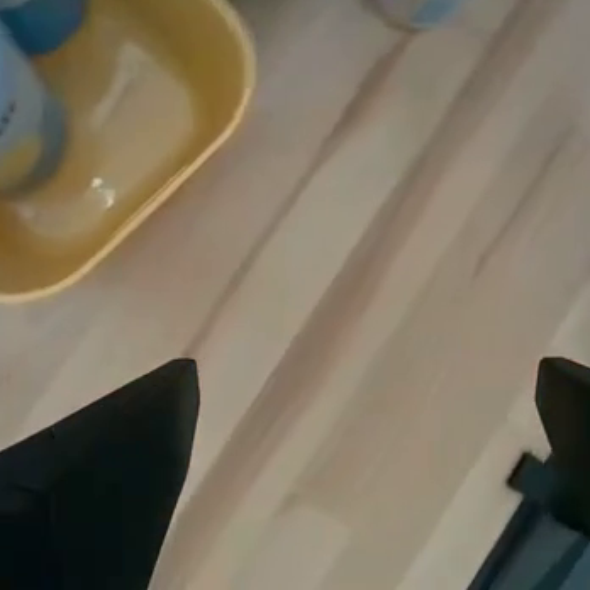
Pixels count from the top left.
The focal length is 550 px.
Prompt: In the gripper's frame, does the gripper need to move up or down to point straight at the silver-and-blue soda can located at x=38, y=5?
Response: Up

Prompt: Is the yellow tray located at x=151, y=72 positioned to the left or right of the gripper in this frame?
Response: left

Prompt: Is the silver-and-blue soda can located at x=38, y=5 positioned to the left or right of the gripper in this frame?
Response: left

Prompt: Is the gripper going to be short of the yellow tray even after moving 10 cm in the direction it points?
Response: Yes

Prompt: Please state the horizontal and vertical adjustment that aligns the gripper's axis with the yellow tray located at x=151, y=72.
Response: Left: 9.3 cm, up: 6.5 cm

